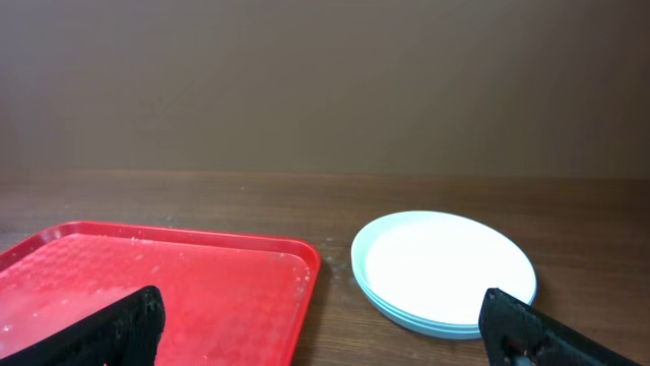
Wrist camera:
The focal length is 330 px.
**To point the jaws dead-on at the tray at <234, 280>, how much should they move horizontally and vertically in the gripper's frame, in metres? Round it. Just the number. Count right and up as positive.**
-0.10, -0.19

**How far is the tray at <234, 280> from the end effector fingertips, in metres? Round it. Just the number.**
0.31

